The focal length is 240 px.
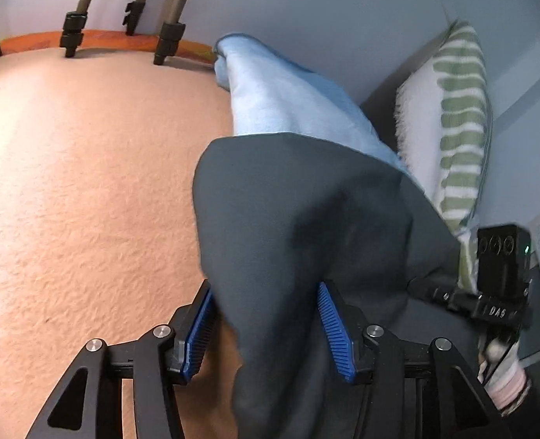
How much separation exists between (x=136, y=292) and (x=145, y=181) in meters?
0.068

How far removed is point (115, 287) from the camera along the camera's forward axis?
0.095 meters

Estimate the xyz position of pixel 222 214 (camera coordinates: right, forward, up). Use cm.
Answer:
(-2.4, 12.0, 0.2)

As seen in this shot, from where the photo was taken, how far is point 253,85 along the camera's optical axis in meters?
0.180

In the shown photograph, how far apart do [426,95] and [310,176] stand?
0.453 m

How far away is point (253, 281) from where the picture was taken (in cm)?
10.7

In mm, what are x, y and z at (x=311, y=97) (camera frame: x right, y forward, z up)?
(43, 222, 125)

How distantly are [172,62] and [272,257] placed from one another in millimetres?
249

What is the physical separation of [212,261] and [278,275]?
32mm

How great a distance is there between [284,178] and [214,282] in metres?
0.066

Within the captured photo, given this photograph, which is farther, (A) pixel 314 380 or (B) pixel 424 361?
(A) pixel 314 380

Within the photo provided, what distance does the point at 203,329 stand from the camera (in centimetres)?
8.7

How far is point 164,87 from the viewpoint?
186 millimetres

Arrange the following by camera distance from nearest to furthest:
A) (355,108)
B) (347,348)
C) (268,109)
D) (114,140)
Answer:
(347,348), (114,140), (268,109), (355,108)

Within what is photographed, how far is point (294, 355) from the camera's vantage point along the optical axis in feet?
0.347

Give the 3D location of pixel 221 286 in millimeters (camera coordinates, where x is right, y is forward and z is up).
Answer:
(-22, 106, -31)

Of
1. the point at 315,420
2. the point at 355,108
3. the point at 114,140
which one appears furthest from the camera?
the point at 355,108

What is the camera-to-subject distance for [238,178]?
128 millimetres

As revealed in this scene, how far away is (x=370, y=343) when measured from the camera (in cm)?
7.0

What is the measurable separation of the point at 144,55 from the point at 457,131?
561 millimetres

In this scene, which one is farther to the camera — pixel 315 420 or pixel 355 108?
pixel 355 108

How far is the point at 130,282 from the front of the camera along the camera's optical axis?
10.1 cm
